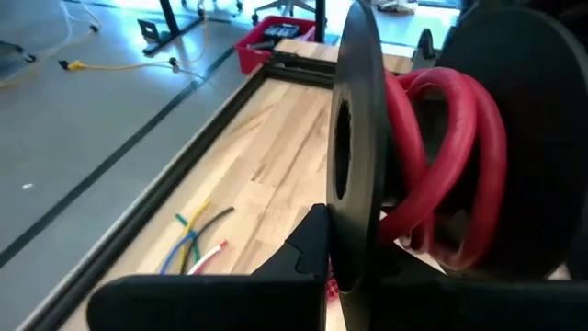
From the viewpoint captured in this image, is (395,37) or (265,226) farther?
(395,37)

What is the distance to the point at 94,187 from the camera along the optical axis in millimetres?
1542

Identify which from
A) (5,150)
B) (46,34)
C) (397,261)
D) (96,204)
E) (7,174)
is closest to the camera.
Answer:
(397,261)

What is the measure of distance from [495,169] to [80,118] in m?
2.399

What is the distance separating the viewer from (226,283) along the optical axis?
34 mm

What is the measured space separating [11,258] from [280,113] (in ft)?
4.943

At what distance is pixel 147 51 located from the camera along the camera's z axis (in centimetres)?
248.0

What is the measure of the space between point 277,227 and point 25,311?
4.455ft

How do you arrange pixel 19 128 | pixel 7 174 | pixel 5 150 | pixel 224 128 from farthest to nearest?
pixel 19 128, pixel 5 150, pixel 7 174, pixel 224 128

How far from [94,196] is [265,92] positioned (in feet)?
4.448

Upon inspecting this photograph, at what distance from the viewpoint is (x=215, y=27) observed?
278.9 centimetres

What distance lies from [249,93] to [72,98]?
2.150 meters

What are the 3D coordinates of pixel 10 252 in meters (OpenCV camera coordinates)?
(-1.271, 0.372, 1.308)

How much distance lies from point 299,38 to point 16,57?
244.3cm

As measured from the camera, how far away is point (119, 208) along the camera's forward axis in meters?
1.445

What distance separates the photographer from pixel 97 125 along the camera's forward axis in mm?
1878

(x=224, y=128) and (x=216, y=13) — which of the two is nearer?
(x=224, y=128)

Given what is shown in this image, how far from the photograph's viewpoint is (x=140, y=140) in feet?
5.798

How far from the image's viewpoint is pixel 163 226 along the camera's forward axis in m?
0.396

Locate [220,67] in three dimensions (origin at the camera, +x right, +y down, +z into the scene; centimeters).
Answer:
(-59.2, -77.8, 228.8)

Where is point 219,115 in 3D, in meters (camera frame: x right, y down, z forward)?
(-0.137, -0.093, 0.523)

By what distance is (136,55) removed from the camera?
2472 mm

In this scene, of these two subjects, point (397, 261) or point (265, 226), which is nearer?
point (397, 261)
